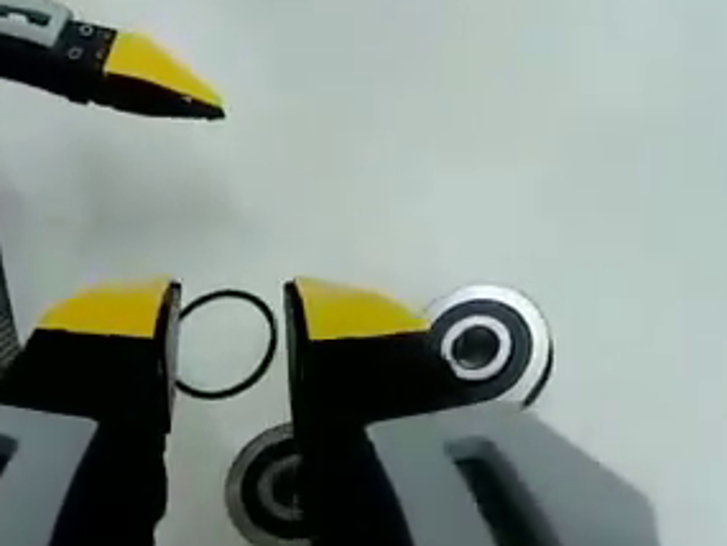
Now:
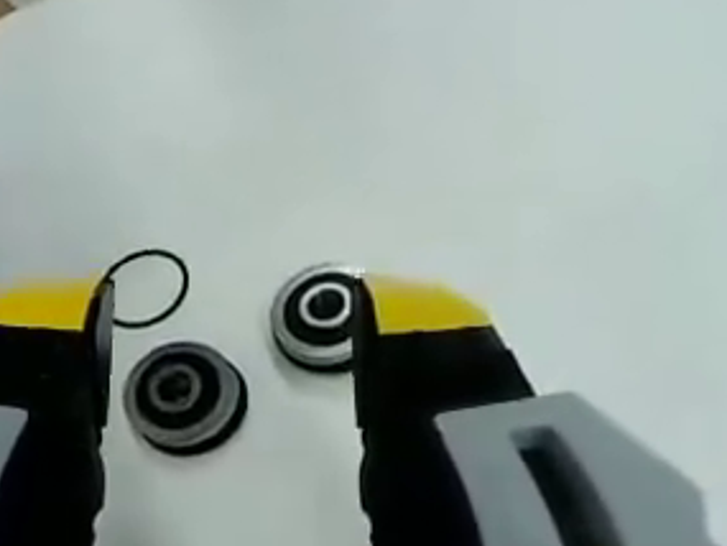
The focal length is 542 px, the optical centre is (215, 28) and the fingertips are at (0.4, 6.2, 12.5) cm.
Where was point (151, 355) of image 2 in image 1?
[256, 444]
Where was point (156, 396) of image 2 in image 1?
[269, 497]
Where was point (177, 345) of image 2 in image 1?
[282, 429]
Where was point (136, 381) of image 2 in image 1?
[240, 476]
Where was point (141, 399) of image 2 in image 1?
[248, 497]
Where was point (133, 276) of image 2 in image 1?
[212, 326]
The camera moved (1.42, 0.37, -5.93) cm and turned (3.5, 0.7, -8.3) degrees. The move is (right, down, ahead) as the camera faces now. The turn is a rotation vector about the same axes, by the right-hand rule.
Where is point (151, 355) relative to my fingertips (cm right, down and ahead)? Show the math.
Match in image 1: (256, 444)
Lens distortion: too large to triangulate
Depth ~ 16.9 cm
Right of the camera ~ -2.3 cm
Down from the camera ~ 11.8 cm
From the fingertips = (right, down, depth) - fingertips = (-2.3, 11.8, 16.9) - (0.4, 6.2, 12.5) = (-2.7, 5.6, 4.4) cm
If I closed now, would that point be between the fingertips? no
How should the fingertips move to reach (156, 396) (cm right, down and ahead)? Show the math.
Match in image 1: (269, 497)
Lens distortion: too large to triangulate
Depth ~ 15.2 cm
Right of the camera ~ -2.0 cm
Down from the camera ~ 12.4 cm
From the fingertips = (right, down, depth) - fingertips = (-2.0, 12.4, 15.2) - (0.4, 6.2, 12.5) = (-2.4, 6.2, 2.7) cm
If I closed now, would that point be between the fingertips? no
